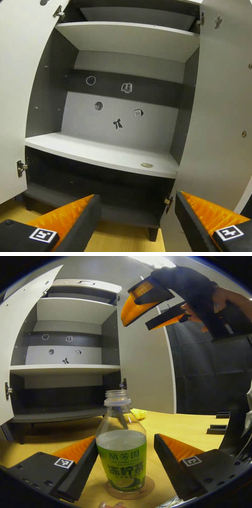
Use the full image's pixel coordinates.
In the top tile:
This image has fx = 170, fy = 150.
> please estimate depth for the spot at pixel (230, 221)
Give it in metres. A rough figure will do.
about 0.07 metres
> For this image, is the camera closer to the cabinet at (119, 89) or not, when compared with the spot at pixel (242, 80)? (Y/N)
N
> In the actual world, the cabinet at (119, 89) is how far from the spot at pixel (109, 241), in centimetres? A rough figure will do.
about 69 centimetres
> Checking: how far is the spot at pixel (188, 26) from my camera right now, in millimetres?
about 532 millimetres
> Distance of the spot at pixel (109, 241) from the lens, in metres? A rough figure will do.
about 0.44 metres
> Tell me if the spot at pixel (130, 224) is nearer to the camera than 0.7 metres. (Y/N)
Y
